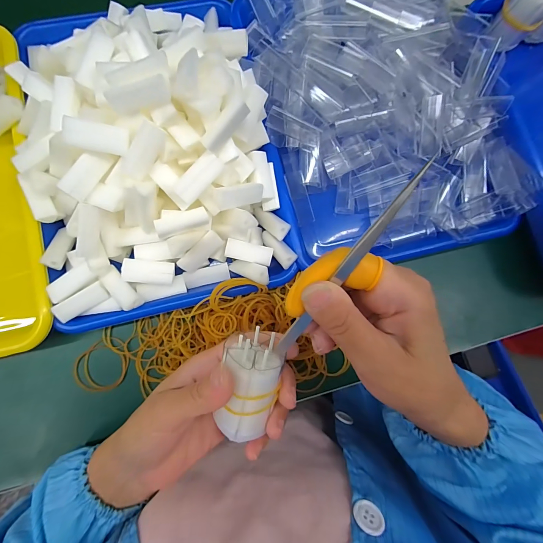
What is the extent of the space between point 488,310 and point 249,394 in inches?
12.74

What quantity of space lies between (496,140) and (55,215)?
439 mm

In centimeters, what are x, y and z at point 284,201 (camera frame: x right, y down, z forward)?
(1.2, -7.2, 29.4)

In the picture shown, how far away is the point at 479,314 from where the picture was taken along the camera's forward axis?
0.368 m

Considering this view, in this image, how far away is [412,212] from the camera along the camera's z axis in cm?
32.6

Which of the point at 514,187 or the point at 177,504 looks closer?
the point at 177,504

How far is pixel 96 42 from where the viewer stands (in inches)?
8.49

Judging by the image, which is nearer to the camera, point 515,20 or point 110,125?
point 110,125

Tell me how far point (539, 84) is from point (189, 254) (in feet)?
1.573

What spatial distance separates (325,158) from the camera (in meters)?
0.314

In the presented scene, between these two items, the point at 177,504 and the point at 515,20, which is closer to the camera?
the point at 177,504

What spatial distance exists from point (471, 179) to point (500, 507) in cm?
28.0

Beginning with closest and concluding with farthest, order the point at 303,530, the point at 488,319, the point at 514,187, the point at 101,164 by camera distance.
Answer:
the point at 303,530 < the point at 101,164 < the point at 514,187 < the point at 488,319

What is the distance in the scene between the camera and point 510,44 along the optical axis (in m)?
0.324

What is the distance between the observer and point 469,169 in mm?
319

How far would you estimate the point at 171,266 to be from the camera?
10.53 inches

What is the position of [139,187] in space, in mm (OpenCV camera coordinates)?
(-106, -68, 225)

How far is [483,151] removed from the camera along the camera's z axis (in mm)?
312

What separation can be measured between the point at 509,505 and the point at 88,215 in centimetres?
37.3

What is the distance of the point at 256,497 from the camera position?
225 millimetres

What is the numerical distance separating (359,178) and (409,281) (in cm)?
18.5

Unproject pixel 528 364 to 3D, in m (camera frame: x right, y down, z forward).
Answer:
(0.968, 0.343, 1.208)

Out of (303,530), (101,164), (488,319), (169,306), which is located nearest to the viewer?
(303,530)
